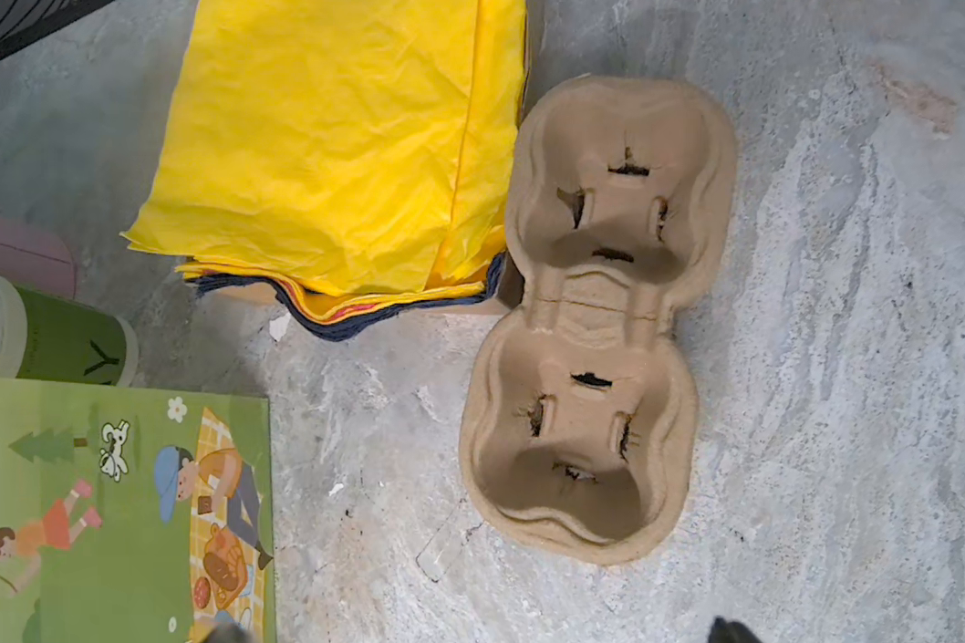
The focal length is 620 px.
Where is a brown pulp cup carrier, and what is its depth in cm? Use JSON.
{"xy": [580, 416], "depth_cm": 32.4}
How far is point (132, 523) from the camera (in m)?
0.30
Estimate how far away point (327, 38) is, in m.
0.41
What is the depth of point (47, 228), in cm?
50.9
